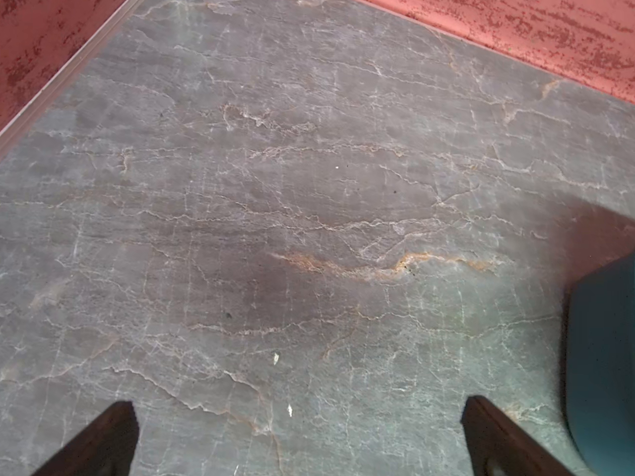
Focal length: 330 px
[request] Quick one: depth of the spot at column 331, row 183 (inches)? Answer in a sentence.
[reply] The spot at column 331, row 183 sits 10.8 inches from the camera.
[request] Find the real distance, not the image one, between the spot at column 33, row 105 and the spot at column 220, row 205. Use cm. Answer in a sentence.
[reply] The estimated distance from the spot at column 220, row 205 to the spot at column 33, row 105 is 23.3 centimeters.
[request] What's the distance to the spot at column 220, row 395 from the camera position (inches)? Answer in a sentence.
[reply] The spot at column 220, row 395 lies at roughly 8.0 inches from the camera.
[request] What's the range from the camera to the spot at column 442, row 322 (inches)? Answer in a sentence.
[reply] The spot at column 442, row 322 is at a depth of 9.7 inches.
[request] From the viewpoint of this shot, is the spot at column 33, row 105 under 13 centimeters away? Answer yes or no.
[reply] no
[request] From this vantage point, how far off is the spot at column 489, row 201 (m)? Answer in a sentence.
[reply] Seen from the camera, the spot at column 489, row 201 lies at a depth of 0.297 meters.
